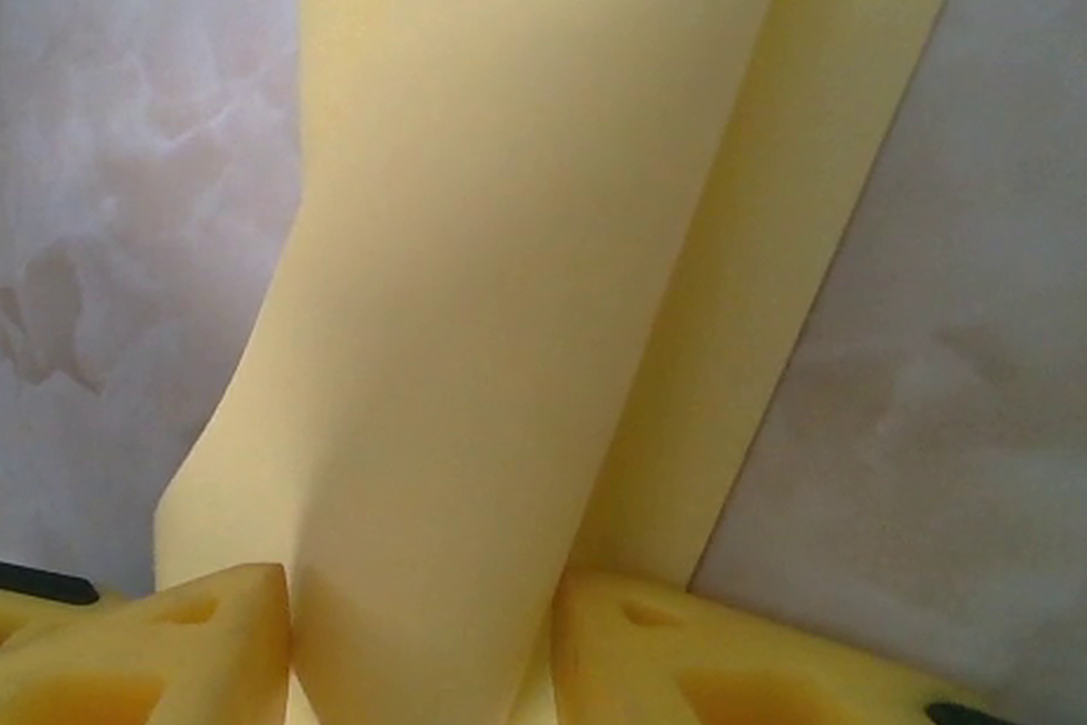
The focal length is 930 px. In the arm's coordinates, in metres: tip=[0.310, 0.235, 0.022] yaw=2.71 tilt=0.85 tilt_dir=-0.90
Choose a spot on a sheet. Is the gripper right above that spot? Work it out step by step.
Sheet: pixel (564, 231)
Going straight down, the gripper lands at: (429, 612)
Error right in the image ≈ 0.018 m
Error up in the image ≈ 0.040 m
Image right, in the arm's axes = (cos(yaw), sin(yaw)) = (cos(2.71), sin(2.71)) = (-0.908, 0.418)
Image up, in the arm's axes = (-sin(yaw), cos(yaw)) = (-0.418, -0.908)
Move = error right × image right + error up × image up = 0.018 × (-0.908, 0.418) + 0.040 × (-0.418, -0.908) = (-0.033, -0.029) m
Goal = tip + move = (0.310, 0.235) + (-0.033, -0.029) = (0.277, 0.206) m
Distance to move = √((-0.033)² + (-0.029)²) = 0.044 m
Lined up (within 0.02 m)? 0.044 ≥ 0.02, so no
